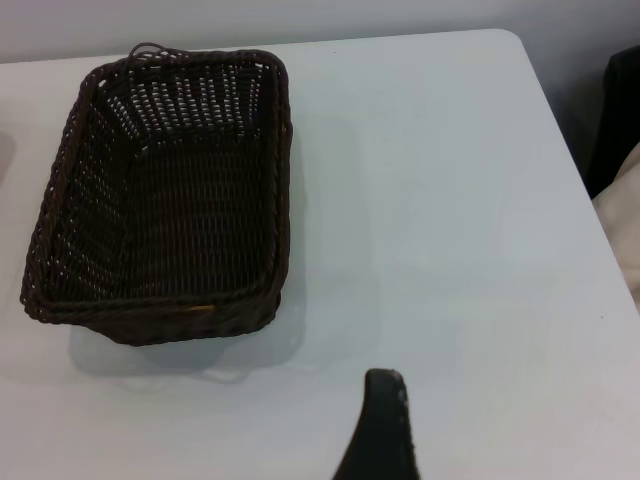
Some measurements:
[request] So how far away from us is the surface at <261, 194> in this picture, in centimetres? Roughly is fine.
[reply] The camera sees the surface at <261, 194> at a depth of 65 centimetres.
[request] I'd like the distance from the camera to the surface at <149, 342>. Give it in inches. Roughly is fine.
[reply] Along the camera's viewing axis, the surface at <149, 342> is 22 inches out.
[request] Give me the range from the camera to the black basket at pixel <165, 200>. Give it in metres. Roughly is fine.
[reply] The range from the camera to the black basket at pixel <165, 200> is 0.65 metres.
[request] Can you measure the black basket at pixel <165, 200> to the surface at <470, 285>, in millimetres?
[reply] The real-world distance between the black basket at pixel <165, 200> and the surface at <470, 285> is approximately 326 millimetres.
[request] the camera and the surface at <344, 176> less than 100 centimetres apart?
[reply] Yes.
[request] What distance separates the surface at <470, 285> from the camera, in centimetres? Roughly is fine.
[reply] The camera sees the surface at <470, 285> at a depth of 59 centimetres.
